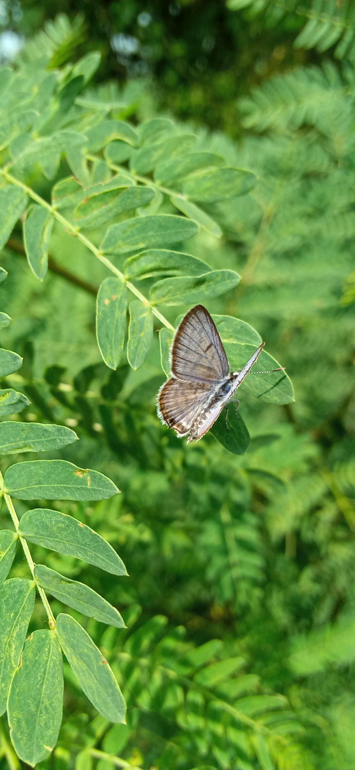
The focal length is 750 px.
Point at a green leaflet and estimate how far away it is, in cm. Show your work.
Position in the image: (37, 698)
Opposite edges: (31, 765), (43, 629)
Size in pixels = sqrt((43 - 31)**2 + (765 - 629)**2) = 137 px
True size ~ 1.8 cm
Distance from the camera = focal length * true size / size in pixels = 750 * 1.8 / 137 = 9.9 cm
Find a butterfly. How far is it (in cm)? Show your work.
Position in the image: (199, 377)
Opposite edges: (188, 440), (205, 308)
Size in pixels = sqrt((205 - 188)**2 + (440 - 308)**2) = 133 px
True size ~ 2.2 cm
Distance from the camera = focal length * true size / size in pixels = 750 * 2.2 / 133 = 12.4 cm
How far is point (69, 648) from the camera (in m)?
0.103
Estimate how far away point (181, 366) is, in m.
0.119
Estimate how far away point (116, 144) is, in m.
0.146
